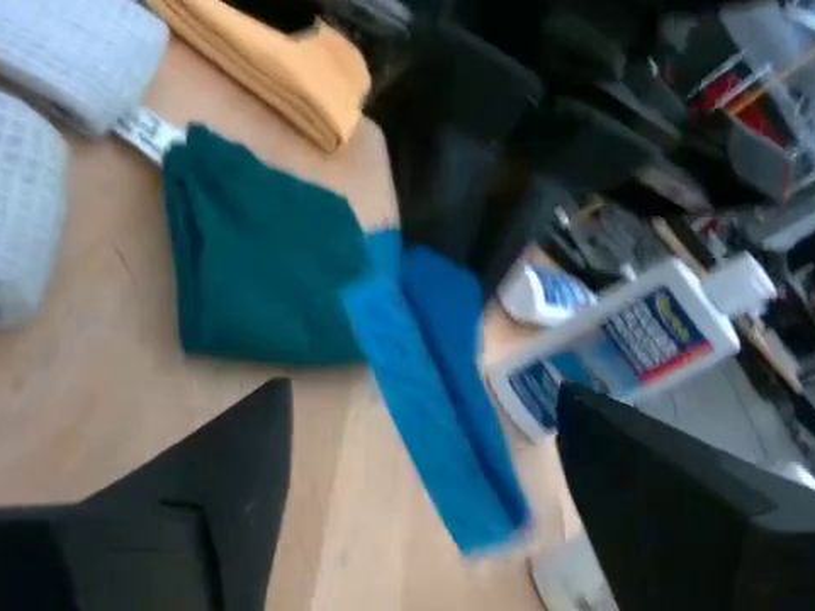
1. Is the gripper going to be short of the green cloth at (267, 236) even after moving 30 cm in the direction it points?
Nope
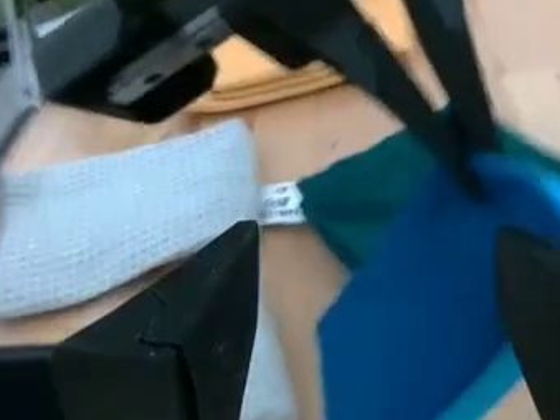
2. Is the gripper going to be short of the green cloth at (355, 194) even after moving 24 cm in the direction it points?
Nope
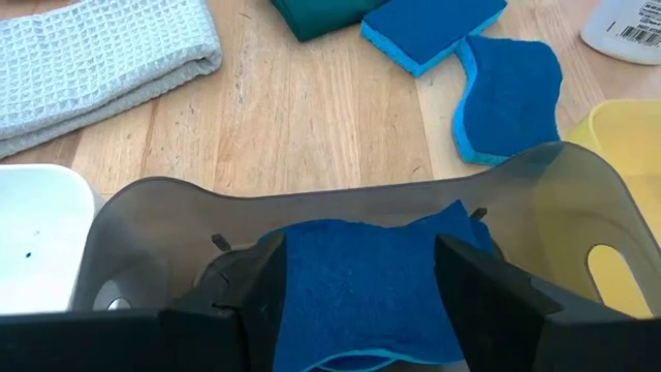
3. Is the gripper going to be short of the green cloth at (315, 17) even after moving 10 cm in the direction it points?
Yep
